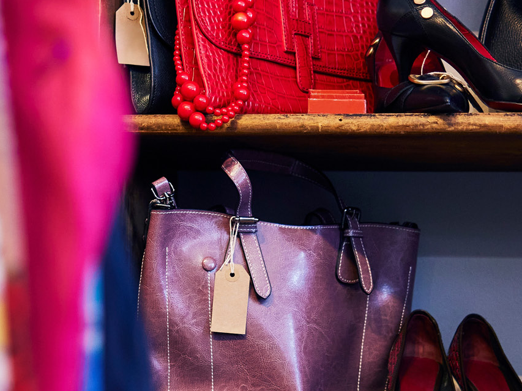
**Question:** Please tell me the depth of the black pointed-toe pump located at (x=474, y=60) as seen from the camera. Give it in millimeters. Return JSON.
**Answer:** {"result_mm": 1108}

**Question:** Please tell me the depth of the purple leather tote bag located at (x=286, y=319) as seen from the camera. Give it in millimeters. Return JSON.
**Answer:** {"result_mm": 1165}

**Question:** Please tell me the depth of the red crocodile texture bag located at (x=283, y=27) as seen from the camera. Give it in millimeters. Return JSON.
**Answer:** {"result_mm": 1180}

